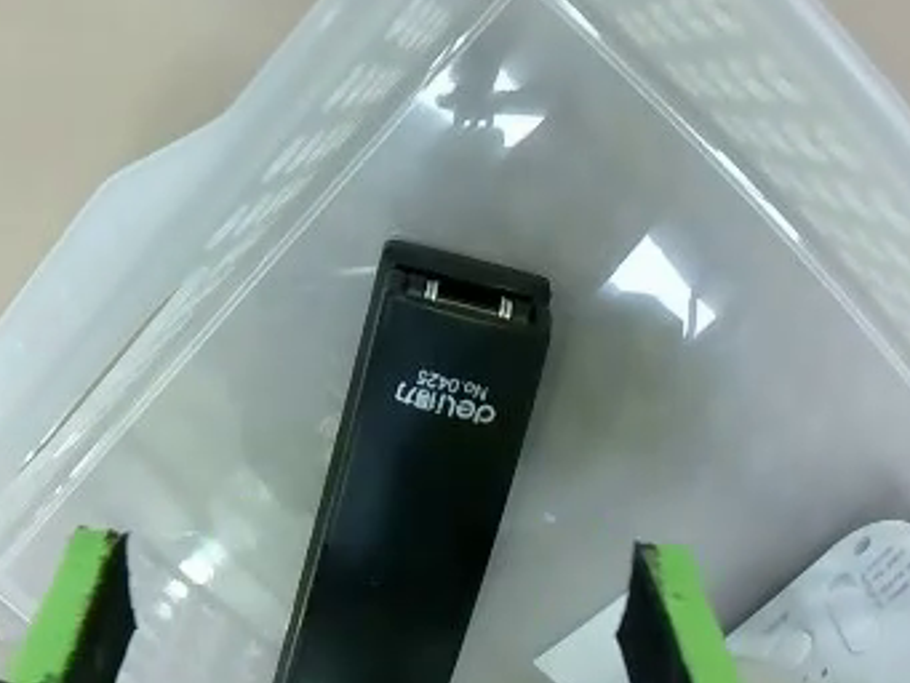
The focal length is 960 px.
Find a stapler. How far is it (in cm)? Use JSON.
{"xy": [414, 516], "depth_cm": 17.2}
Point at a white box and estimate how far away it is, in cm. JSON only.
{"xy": [855, 660], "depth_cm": 15.2}
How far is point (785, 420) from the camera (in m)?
0.19
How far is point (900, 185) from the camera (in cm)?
17.2
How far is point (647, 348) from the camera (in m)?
0.19
